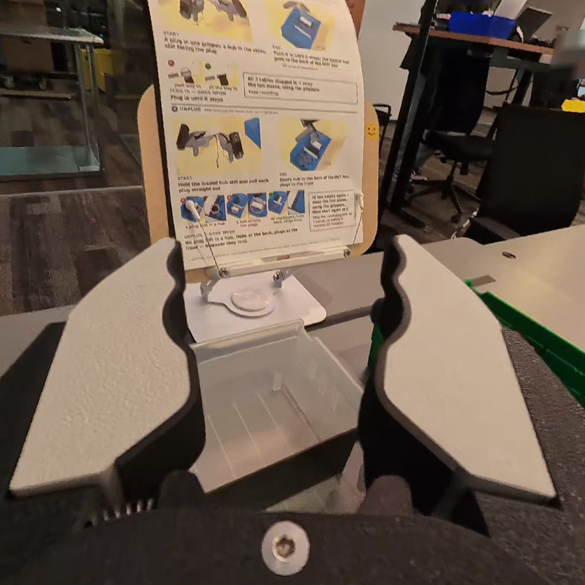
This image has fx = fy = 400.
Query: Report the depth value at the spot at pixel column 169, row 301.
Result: 9.6 centimeters.
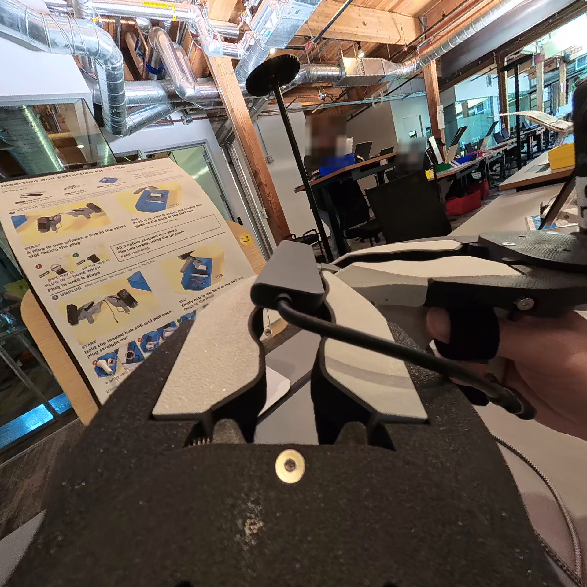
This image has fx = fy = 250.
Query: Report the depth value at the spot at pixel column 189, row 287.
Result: 40.2 centimeters.
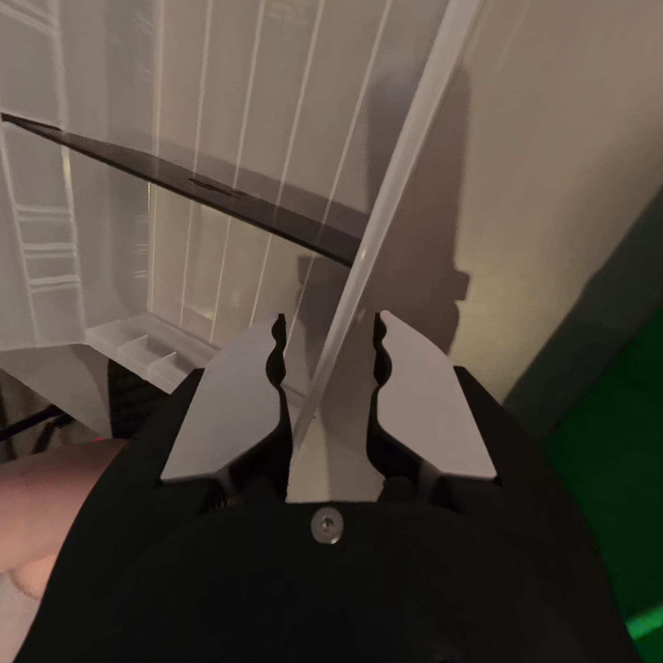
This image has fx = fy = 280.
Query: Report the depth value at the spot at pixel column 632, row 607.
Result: 8.4 centimeters.
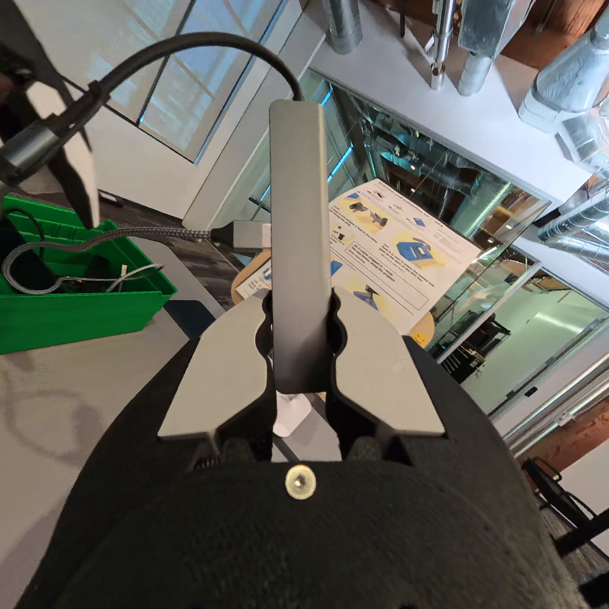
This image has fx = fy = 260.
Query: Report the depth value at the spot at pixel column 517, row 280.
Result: 327.6 centimeters.
